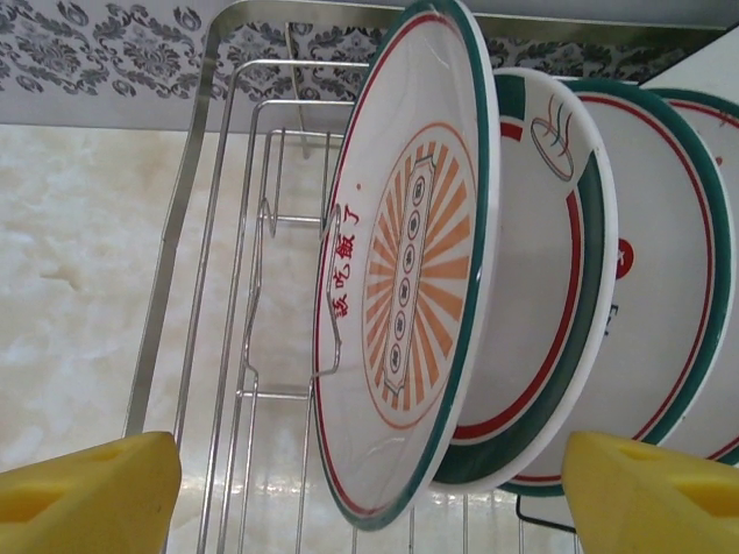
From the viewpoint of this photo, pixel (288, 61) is 0.259 metres away.
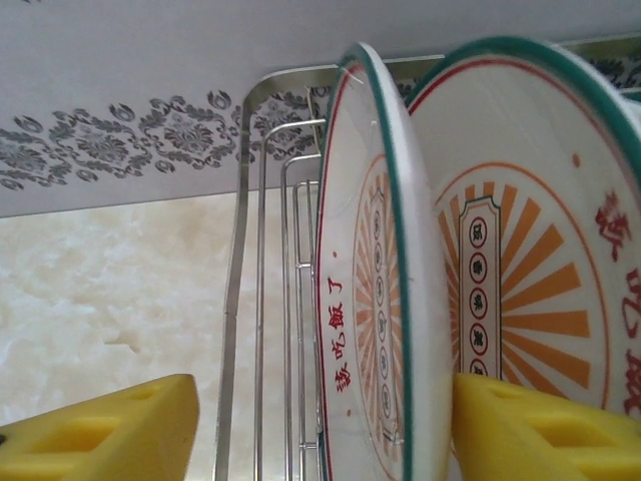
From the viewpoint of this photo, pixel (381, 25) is 0.190 metres away.
